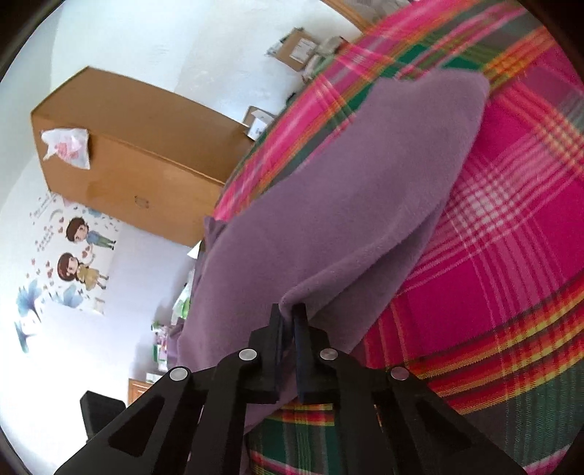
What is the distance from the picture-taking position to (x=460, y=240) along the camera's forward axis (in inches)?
3.14

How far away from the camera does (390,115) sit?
12.5cm

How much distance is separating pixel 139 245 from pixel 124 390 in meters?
1.096

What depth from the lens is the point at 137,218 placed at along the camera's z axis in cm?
134.7

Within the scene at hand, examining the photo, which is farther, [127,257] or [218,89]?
[127,257]

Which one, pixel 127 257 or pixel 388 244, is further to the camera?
pixel 127 257

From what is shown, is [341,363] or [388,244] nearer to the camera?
[341,363]

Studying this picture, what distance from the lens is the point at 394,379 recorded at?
0.063 meters

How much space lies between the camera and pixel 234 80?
3.336ft

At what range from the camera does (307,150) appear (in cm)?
23.9

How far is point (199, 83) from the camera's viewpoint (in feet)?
3.340

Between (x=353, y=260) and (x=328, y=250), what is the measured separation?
2.4 cm

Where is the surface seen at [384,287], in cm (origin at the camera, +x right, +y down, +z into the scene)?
(4.7, 1.8, 10.5)

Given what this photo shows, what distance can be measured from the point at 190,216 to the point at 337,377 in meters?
1.432

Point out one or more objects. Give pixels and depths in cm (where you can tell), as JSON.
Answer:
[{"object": "plaid cover", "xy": [511, 238]}, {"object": "wooden wardrobe", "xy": [127, 156], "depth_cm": 84.2}]

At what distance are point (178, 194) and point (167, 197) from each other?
87mm

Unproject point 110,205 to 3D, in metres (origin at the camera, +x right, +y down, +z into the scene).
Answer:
(-1.284, -0.324, 1.201)

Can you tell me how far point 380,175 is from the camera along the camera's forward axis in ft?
0.397
